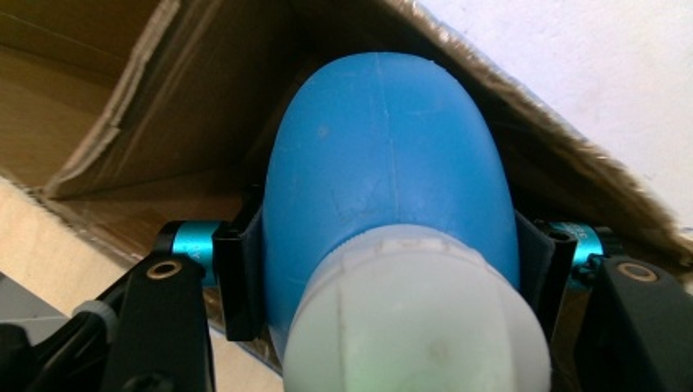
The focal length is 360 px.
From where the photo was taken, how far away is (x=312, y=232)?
78 mm

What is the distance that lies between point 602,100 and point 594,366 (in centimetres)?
22.4

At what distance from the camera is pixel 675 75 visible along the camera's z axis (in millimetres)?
227

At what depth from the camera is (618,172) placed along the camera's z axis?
0.087m

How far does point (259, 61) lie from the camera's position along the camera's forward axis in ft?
0.550

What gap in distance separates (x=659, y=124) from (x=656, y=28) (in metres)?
0.061

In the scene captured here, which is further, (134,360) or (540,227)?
(540,227)

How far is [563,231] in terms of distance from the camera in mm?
84

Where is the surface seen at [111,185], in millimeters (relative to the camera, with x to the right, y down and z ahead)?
(-77, -3, 117)

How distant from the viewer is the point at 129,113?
0.316ft

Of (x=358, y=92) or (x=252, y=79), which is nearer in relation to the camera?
(x=358, y=92)

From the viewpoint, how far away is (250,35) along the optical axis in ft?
0.465

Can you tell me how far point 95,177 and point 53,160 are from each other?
0.070ft

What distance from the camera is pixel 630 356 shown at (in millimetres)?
56

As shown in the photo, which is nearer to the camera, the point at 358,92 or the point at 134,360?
the point at 134,360

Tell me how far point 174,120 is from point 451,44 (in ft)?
0.320

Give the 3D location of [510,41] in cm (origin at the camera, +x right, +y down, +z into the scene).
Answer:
(10.9, -10.1, 23.0)

